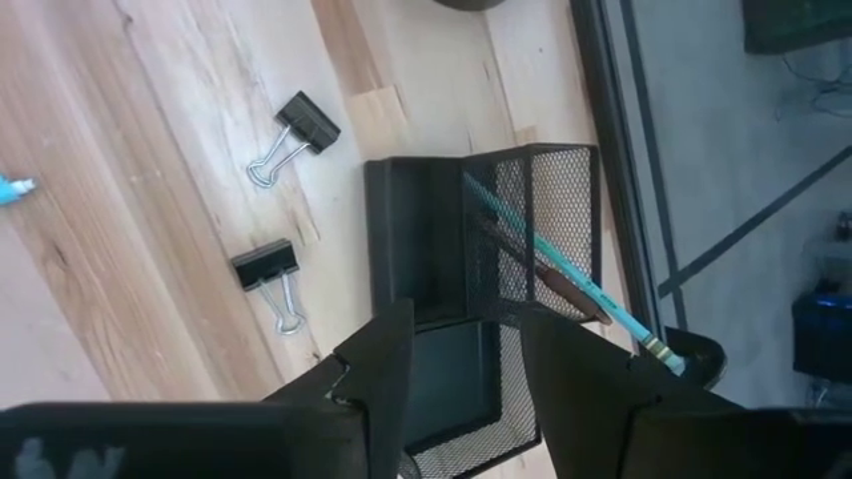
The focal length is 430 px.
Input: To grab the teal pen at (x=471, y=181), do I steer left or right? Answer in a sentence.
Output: Relative to my fingers, the teal pen at (x=471, y=181) is on my right.
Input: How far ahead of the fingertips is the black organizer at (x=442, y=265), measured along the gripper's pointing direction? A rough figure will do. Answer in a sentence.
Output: Ignoring sideways offset, the black organizer at (x=442, y=265) is ahead of the fingertips along the tool axis by 18 centimetres.
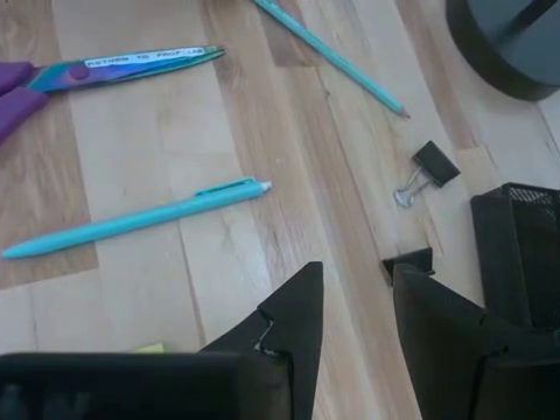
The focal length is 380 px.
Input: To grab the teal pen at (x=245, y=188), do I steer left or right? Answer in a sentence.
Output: Relative to my fingers, the teal pen at (x=245, y=188) is on my left.
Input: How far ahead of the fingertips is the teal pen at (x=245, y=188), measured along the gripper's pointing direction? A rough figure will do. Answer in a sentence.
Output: Ignoring sideways offset, the teal pen at (x=245, y=188) is ahead of the fingertips along the tool axis by 13 centimetres.
